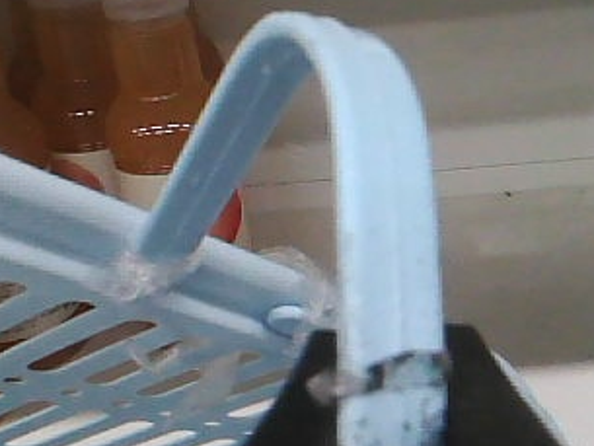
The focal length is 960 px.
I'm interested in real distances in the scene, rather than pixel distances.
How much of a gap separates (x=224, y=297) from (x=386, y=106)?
0.305 ft

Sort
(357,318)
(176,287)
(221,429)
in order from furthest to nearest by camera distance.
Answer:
(221,429) → (176,287) → (357,318)

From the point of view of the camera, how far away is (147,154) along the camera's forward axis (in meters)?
0.474

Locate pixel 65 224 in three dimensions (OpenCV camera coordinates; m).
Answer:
(-0.039, 0.000, 0.169)

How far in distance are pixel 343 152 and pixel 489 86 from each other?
21.83 inches

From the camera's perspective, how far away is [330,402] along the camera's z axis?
89mm

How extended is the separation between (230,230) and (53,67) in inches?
4.99

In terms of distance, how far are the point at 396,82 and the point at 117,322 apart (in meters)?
0.103

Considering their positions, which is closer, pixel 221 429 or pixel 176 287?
pixel 176 287

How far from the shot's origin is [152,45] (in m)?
0.459

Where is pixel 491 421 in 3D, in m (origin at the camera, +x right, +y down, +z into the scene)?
(0.017, 0.017, 0.085)

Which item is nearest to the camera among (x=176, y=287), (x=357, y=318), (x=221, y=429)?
(x=357, y=318)

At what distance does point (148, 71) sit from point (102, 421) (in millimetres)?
239

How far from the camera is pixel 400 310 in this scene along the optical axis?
3.70 inches

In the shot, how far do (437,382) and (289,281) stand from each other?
0.100m

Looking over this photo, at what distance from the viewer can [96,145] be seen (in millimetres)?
489

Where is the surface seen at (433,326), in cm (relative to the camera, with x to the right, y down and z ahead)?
(1.3, 1.0, 9.5)

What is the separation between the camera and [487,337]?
0.496m

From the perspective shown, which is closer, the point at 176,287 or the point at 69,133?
the point at 176,287

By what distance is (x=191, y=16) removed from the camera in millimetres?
476

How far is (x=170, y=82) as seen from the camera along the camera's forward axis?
46.5 cm

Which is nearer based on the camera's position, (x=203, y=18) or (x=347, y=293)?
(x=347, y=293)

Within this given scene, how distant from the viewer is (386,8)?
24.05 inches
